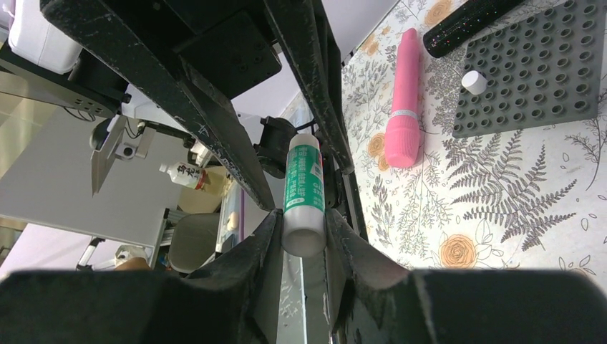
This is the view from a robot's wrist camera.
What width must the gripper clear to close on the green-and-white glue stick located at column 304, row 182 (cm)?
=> My estimate is 1.8 cm.
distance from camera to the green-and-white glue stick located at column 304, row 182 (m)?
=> About 0.144 m from the camera.
